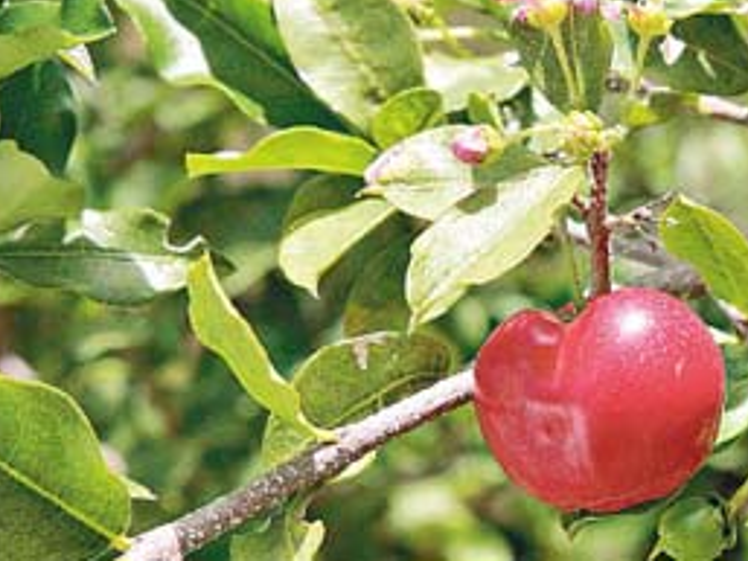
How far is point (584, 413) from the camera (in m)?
0.336
